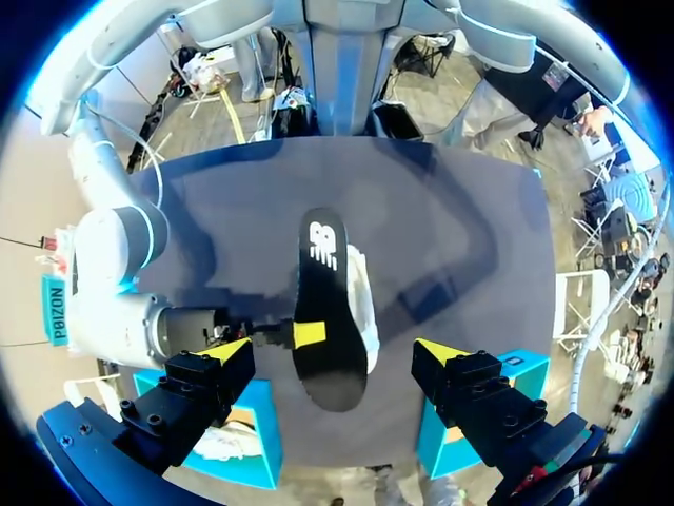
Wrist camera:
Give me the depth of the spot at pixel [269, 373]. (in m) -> 0.486
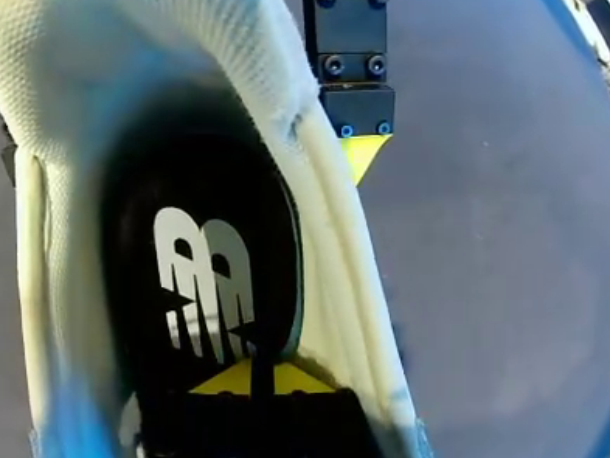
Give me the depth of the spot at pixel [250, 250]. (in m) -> 0.104
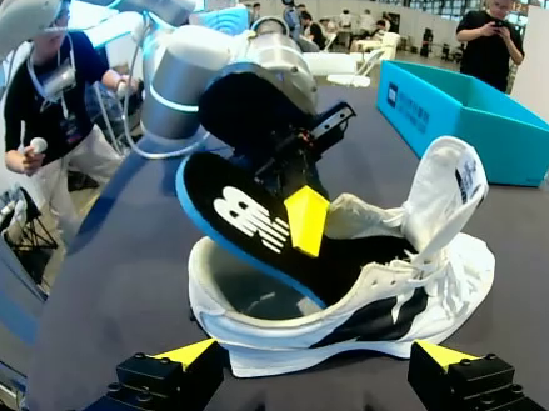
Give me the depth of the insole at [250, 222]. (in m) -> 0.138
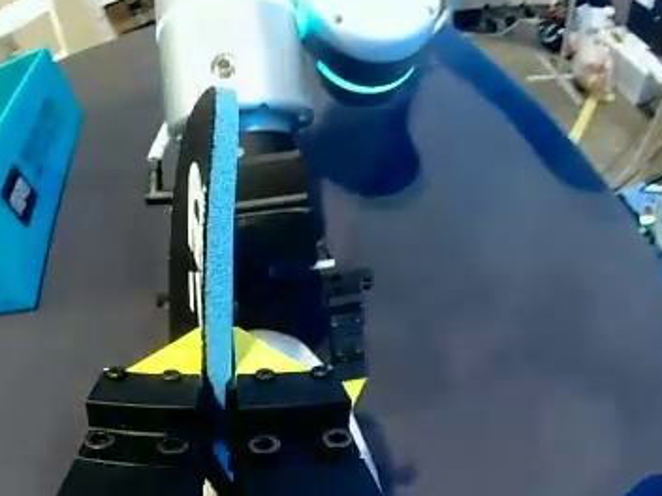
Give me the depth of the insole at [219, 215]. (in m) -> 0.099
